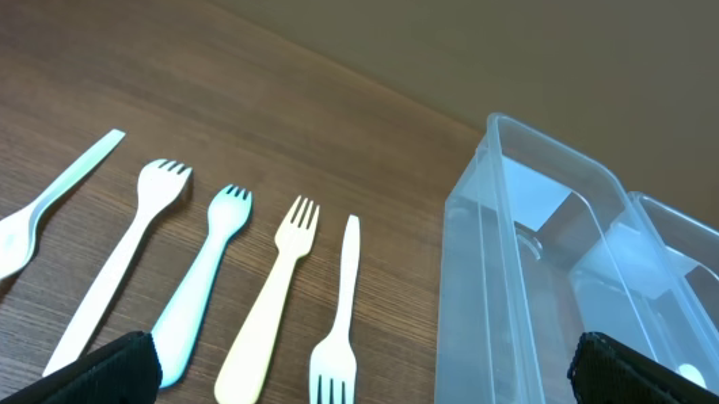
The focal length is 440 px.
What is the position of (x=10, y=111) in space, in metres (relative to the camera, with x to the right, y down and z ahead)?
(-0.234, -0.060, 0.296)

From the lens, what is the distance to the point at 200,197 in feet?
1.01

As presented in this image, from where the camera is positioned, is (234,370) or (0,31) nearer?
(234,370)

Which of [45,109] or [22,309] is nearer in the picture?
[22,309]

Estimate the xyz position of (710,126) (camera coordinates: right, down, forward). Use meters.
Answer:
(0.448, -0.096, 0.546)

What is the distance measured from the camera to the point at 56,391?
0.223 feet

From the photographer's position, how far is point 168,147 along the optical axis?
333mm

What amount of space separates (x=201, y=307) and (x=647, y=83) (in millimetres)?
564

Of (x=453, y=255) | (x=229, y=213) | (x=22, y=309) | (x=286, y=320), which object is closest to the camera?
(x=22, y=309)

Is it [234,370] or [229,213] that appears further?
[229,213]

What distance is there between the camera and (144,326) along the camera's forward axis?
0.23 m

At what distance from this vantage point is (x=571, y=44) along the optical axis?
1.698ft

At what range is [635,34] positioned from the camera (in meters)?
0.50

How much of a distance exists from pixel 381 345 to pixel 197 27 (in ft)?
1.33

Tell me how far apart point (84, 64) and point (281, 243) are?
9.17 inches

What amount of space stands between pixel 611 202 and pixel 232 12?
19.32 inches

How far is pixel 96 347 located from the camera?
21.1 cm

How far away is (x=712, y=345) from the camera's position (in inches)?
9.66

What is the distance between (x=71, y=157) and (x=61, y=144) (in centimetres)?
1.5

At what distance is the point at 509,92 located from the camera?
0.57m

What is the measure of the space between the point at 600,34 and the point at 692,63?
11.6cm

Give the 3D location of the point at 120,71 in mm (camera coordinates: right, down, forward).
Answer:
(-205, -112, 379)

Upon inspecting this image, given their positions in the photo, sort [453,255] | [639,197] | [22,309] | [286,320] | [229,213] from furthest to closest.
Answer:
1. [639,197]
2. [453,255]
3. [229,213]
4. [286,320]
5. [22,309]
